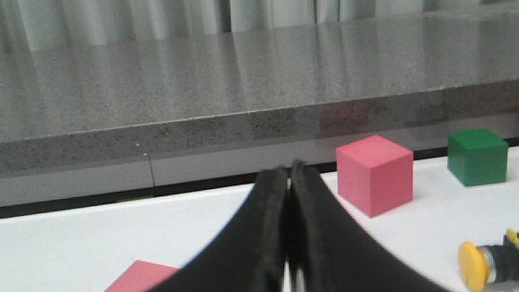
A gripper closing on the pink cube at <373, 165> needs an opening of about 3.2in.
